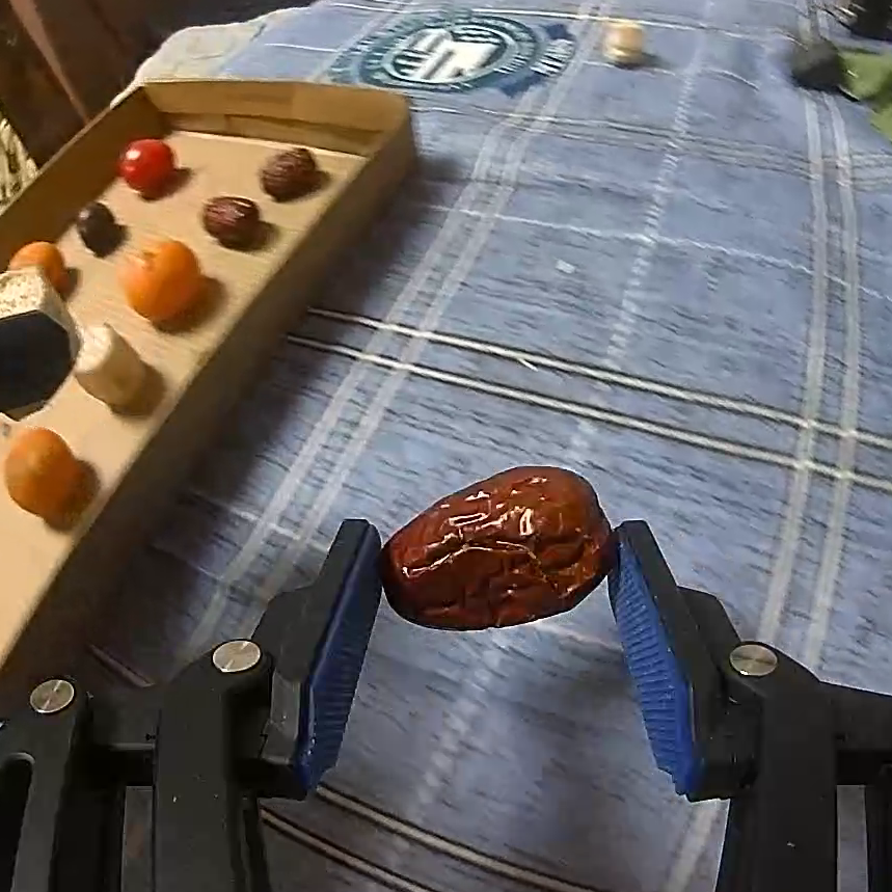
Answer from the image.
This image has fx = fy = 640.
Versus the wrinkled red date at 518,547, is the orange at 160,280 closer or farther in camera depth?
A. farther
B. closer
A

Which direction, right or left, would a robot push the orange at 160,280 to get it to the wrinkled red date at 518,547?
A. left
B. right
B

Toward the orange at 160,280 in the image: is the wrinkled red date at 518,547 moved up or down?
A. up
B. down
A

